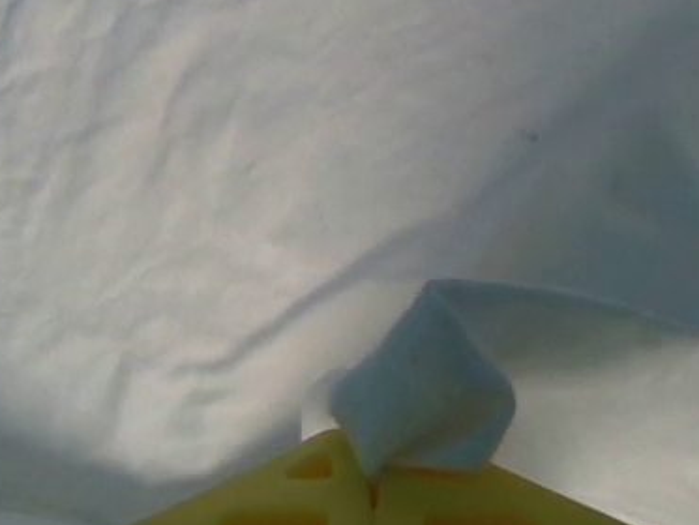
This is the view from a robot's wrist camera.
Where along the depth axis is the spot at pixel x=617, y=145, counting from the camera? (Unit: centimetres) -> 23.2 cm
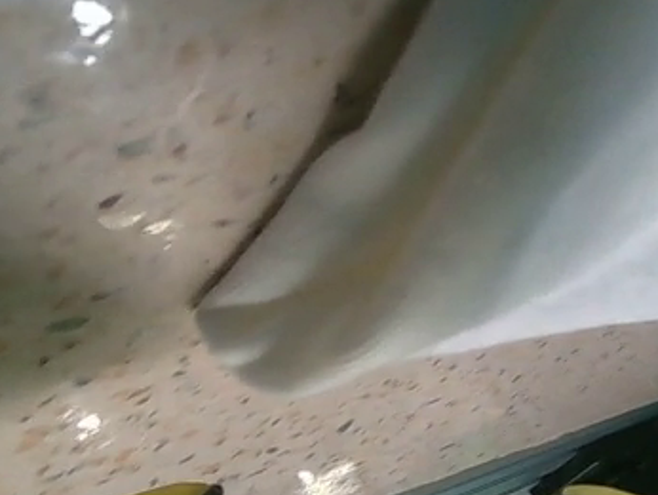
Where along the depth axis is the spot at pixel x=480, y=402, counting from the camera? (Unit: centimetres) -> 20.6 cm
